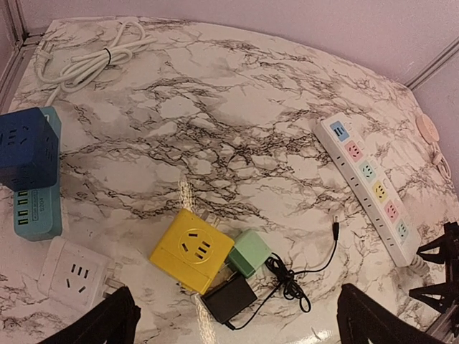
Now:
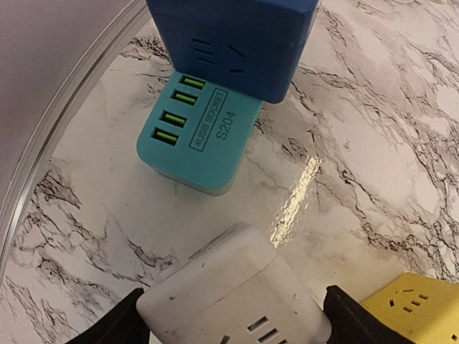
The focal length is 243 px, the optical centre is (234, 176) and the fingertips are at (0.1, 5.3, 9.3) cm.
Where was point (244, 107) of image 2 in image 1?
[45, 193]
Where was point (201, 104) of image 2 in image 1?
[30, 201]
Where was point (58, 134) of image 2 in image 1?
out of view
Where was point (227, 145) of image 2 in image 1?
[45, 212]
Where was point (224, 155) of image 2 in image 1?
[46, 216]
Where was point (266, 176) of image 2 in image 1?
[74, 216]
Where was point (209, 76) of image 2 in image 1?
[26, 188]
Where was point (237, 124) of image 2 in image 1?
[45, 201]
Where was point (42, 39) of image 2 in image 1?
out of view
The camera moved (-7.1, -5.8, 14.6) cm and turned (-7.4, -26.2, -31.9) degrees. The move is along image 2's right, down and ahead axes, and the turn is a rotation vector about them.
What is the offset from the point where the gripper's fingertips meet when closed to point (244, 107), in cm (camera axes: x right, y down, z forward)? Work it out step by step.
Match in image 1: (45, 193)
Lens distortion: too large to triangulate
Depth by eye ≈ 11.2 cm
Right of the camera = (x - centre x) · depth / focal length = (244 - 234) · 11.2 / 243 = 0.5 cm
Down from the camera = (y - centre y) · depth / focal length = (107 - 176) · 11.2 / 243 = -3.2 cm
Offset = (right, down, depth) - fingertips = (0.5, -3.2, 11.2) - (0.1, 5.3, 9.3) = (0.4, -8.5, 1.9) cm
Is that point where the fingertips would close? no
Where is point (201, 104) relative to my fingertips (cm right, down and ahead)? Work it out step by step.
Match in image 1: (30, 201)
Lens distortion: too large to triangulate
Depth by eye ≈ 11.2 cm
Right of the camera = (x - centre x) · depth / focal length = (201 - 234) · 11.2 / 243 = -1.5 cm
Down from the camera = (y - centre y) · depth / focal length = (104 - 176) · 11.2 / 243 = -3.3 cm
Offset = (right, down, depth) - fingertips = (-1.5, -3.3, 11.2) - (0.1, 5.3, 9.3) = (-1.6, -8.6, 1.9) cm
Is that point where the fingertips would close? no
